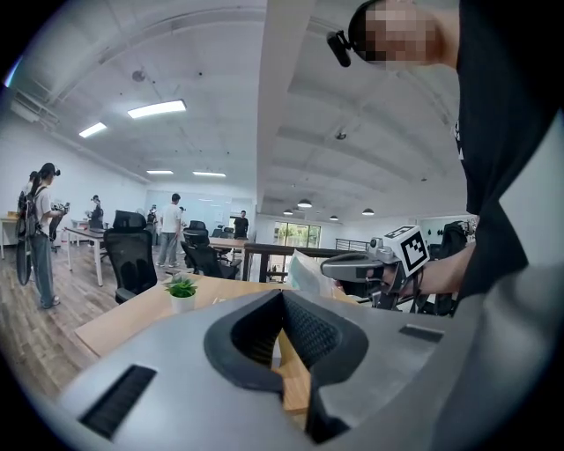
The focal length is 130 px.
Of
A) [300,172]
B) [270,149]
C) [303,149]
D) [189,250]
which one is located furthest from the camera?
[300,172]

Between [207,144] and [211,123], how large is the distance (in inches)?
42.49

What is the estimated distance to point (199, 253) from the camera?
1360 mm

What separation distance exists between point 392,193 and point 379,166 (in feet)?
8.024

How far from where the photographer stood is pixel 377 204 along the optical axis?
5.672m

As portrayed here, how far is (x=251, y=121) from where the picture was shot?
278.6 cm

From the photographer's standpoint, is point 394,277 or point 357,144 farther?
point 357,144

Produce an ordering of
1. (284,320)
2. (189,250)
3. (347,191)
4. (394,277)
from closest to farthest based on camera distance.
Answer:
(284,320)
(394,277)
(189,250)
(347,191)

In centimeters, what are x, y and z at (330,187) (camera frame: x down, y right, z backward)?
(-177.1, 222.8, -588.0)

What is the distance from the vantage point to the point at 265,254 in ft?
3.604

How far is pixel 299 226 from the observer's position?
6.853 meters

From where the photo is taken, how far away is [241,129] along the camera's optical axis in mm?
3112

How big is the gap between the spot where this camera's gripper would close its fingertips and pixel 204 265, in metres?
1.703

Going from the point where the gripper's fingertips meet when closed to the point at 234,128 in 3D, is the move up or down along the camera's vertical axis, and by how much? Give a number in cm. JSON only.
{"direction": "up", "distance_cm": 267.7}

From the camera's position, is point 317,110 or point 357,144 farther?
point 357,144

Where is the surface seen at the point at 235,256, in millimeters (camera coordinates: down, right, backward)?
(988, -1442, -3952)

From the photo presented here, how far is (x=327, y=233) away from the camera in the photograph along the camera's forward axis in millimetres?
6962

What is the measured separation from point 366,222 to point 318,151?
4740 mm

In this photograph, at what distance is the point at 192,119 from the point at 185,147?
5.378 ft

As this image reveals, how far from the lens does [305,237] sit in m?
6.827

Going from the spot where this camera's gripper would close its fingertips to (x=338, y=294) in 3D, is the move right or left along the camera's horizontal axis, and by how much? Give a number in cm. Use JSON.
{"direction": "right", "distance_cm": 39.8}

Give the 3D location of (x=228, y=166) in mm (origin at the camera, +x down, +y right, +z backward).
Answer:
(-2537, -2325, -5297)

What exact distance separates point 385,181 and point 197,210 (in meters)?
7.997

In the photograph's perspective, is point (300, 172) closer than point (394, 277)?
No

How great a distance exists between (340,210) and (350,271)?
7124 millimetres

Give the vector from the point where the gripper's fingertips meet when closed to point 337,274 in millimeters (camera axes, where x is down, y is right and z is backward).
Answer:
(30, 85, -99)

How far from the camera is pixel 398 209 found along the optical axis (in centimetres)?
496.3
